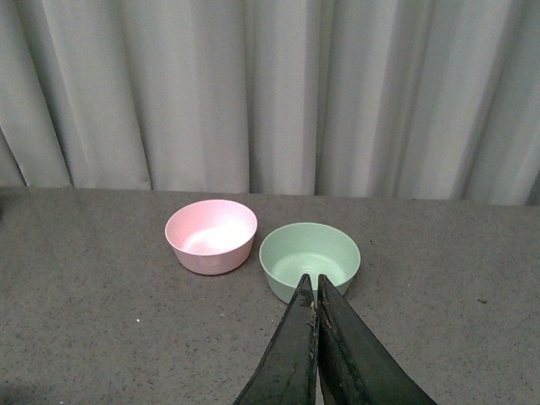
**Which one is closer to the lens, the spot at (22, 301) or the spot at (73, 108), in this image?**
The spot at (22, 301).

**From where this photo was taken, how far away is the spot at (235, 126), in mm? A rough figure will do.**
About 595 mm.

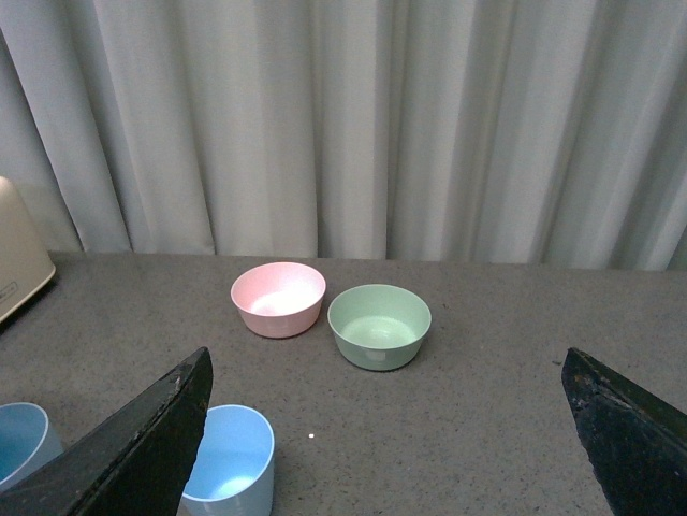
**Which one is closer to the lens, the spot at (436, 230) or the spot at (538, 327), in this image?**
The spot at (538, 327).

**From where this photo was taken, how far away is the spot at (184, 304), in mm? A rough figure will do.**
About 588 mm.

